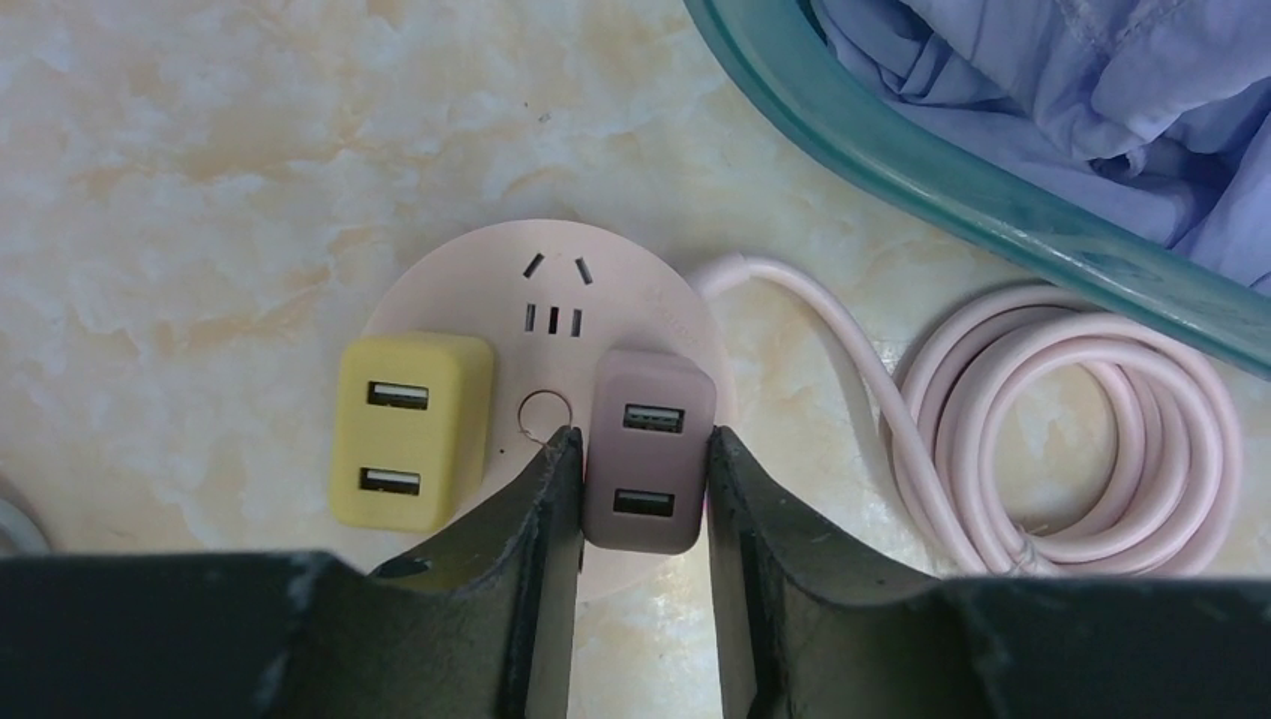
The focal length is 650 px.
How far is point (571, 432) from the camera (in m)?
0.14
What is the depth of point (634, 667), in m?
0.22
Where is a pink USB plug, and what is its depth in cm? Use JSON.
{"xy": [655, 393], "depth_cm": 13.2}
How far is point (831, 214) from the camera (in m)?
0.21
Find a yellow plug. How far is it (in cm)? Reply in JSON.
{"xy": [417, 378], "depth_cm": 13.1}
